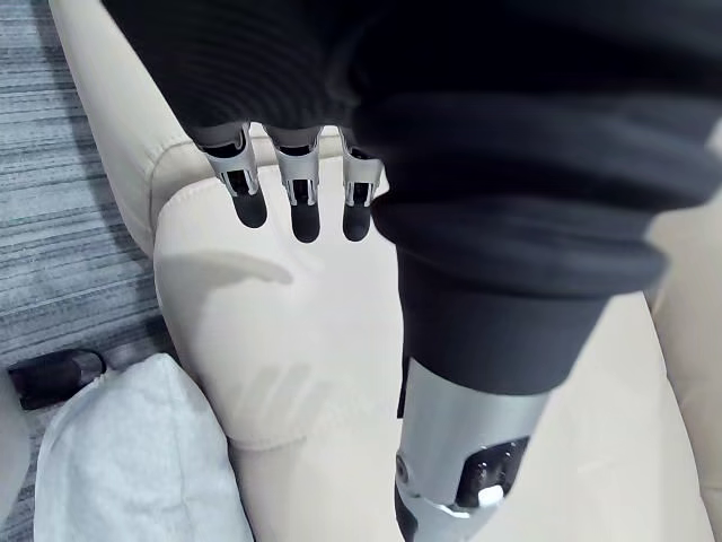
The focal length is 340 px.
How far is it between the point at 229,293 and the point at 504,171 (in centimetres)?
19.8

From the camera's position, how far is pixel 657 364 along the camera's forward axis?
1.333 feet

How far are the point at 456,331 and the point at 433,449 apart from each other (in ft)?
0.083

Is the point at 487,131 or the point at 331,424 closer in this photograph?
the point at 487,131

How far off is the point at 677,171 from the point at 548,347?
28mm

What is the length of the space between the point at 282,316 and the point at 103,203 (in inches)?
18.85

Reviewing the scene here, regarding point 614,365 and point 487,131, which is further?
point 614,365

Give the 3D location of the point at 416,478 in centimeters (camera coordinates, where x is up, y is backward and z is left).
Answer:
(-4.0, -6.9, -0.9)

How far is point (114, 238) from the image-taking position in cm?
51.2

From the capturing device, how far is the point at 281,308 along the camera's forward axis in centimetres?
21.2

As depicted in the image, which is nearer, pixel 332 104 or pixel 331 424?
pixel 332 104

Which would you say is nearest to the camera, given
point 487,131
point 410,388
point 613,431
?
point 487,131

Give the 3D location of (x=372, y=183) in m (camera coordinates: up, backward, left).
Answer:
(0.041, -0.143, -0.001)

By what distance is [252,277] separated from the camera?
21.0cm

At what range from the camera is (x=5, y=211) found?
18.03 inches

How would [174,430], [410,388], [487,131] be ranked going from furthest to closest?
[174,430], [410,388], [487,131]

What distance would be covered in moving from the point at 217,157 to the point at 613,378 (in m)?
0.416

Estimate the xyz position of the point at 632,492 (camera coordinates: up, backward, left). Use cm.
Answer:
(-21.1, -34.0, -26.3)

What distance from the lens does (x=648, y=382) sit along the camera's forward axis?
1.280 ft

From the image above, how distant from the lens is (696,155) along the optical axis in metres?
0.043

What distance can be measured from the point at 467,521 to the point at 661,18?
0.267ft

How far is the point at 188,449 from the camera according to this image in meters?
0.207

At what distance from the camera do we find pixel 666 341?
0.425 metres
